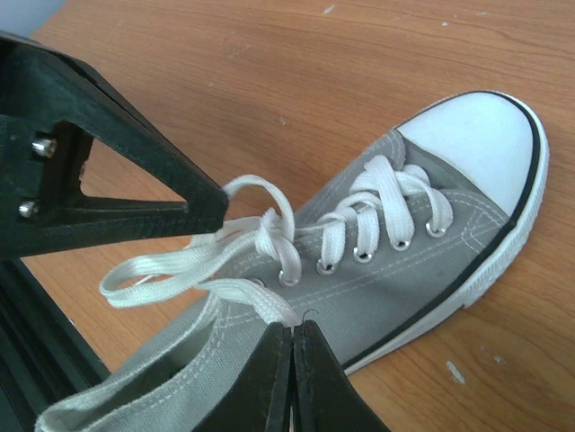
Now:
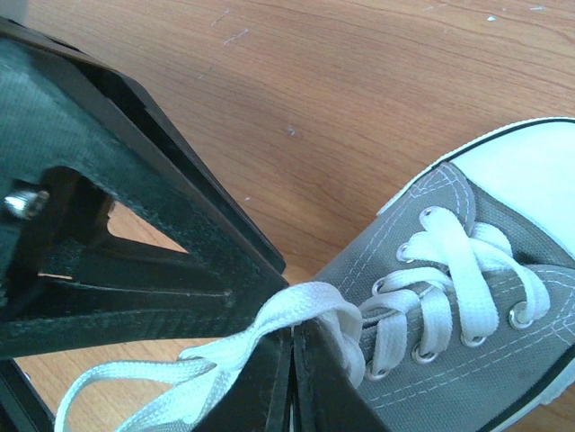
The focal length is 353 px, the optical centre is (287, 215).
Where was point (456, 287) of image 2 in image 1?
[383, 204]
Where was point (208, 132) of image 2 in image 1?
[216, 127]
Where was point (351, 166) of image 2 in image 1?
[329, 145]
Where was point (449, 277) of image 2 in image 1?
[379, 198]
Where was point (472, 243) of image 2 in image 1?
[396, 174]
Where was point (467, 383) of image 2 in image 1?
[397, 279]
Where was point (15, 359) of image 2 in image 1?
[62, 309]
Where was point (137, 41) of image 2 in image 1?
[160, 61]
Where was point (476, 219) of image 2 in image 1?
[405, 162]
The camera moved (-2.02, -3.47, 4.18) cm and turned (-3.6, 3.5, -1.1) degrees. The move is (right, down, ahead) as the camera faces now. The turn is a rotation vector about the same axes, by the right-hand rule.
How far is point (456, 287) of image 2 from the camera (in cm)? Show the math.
Match in image 1: (383, 204)
Lens distortion: small
Without the rotation = (383, 204) rotated by (3.6, -3.5, 1.1) degrees = (361, 184)
Shift in y = 184 - 287 = -103 px
Pixels from centre = 184 - 215 = -31 px
Depth = (focal length · move down - pixels from centre · move ahead) / shift = (353 · (-3.47) - (-31) · 4.18) / (-103) = (-1224.91 - (-129.58)) / (-103) = -1095.33 / (-103) = 10.6 cm
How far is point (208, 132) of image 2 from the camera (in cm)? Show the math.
Match in image 1: (216, 127)
Lens distortion: small
Without the rotation = (216, 127) rotated by (3.6, -3.5, 1.1) degrees = (194, 100)
Shift in y = 100 - 132 = -32 px
Pixels from centre = 100 - 215 = -115 px
Depth = (focal length · move down - pixels from centre · move ahead) / shift = (353 · (-3.47) - (-115) · 4.18) / (-32) = (-1224.91 - (-480.7)) / (-32) = -744.21 / (-32) = 23.3 cm
